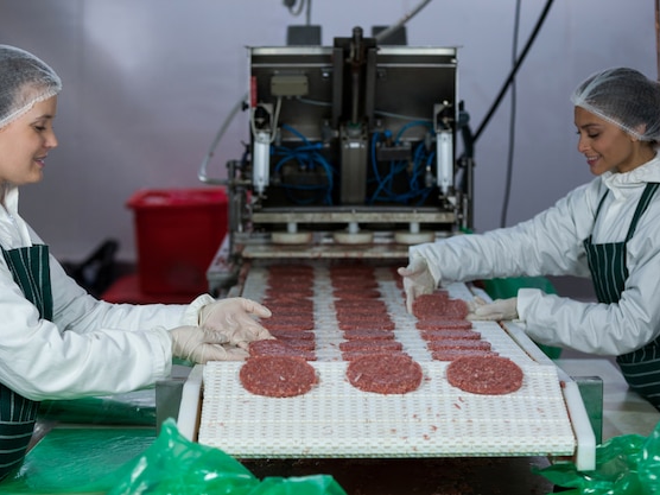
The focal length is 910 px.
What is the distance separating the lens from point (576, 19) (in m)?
6.68

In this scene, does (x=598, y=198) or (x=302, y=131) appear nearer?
(x=598, y=198)

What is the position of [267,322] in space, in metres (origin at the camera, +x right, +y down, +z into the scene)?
(-0.21, 0.25, 3.00)

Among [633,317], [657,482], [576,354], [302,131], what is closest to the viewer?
[657,482]

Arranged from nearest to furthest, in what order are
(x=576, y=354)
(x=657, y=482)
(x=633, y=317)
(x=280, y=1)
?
(x=657, y=482) → (x=633, y=317) → (x=576, y=354) → (x=280, y=1)

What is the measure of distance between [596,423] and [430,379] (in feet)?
1.49

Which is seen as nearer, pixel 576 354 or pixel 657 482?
pixel 657 482

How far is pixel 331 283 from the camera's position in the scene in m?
3.83

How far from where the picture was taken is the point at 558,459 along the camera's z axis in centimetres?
218

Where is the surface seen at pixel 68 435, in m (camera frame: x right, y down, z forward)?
(-0.82, 0.59, 2.86)

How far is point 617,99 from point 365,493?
64.7 inches

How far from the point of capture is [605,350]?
301 cm

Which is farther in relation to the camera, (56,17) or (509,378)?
(56,17)

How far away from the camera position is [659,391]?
3.14 metres

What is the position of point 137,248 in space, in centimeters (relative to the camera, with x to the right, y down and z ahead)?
(-144, 1, 675)

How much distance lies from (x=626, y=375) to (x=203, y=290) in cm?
376

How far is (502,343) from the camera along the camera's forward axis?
278cm

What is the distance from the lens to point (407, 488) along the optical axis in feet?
8.00

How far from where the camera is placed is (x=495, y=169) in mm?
6936

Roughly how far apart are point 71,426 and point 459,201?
201 cm

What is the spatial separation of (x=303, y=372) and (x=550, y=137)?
4.96 metres

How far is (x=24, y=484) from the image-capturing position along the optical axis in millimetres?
2456

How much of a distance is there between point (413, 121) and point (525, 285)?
3.04ft
